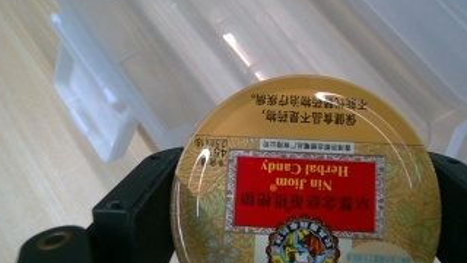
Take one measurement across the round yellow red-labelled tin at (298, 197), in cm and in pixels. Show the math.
Physical size ≈ 5.9 cm
Edges: (172, 197), (438, 197)
Size in pixels = 438 - 172 = 266 px
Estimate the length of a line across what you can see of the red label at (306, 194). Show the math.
Physical size ≈ 3.1 cm
Edges: (236, 191), (376, 197)
Size in pixels = √((376 - 236)² + (197 - 191)²) = 140 px
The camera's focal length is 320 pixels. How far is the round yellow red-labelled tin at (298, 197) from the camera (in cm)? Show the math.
Distance = focal length × physical size / size in pixels = 320 × 5.9 / 266 = 7.1 cm
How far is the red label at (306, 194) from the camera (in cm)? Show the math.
Distance = focal length × physical size / size in pixels = 320 × 3.1 / 140 = 7.1 cm
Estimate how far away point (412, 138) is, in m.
0.072
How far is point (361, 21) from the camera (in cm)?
28.9
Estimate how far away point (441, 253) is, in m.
0.081
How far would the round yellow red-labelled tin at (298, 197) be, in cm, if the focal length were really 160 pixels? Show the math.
Distance = focal length × physical size / size in pixels = 160 × 5.9 / 266 = 3.5 cm
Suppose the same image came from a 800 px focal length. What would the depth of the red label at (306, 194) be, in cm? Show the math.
Distance = focal length × physical size / size in pixels = 800 × 3.1 / 140 = 17.7 cm
